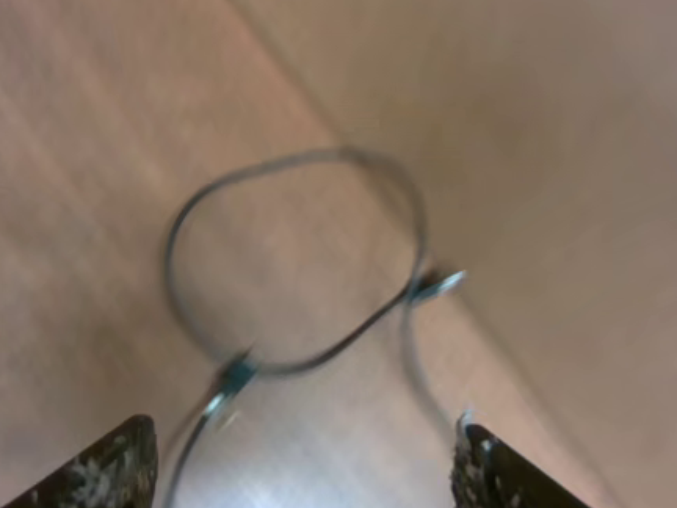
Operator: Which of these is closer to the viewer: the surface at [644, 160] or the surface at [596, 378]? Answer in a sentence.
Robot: That's the surface at [644, 160].
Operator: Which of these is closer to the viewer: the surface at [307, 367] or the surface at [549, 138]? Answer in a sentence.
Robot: That's the surface at [549, 138].
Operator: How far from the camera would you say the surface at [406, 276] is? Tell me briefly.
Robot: Maybe 325 millimeters.
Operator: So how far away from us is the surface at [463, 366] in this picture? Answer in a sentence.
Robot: The depth is 318 millimeters.
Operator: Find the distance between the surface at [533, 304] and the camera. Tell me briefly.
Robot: 296 millimeters.
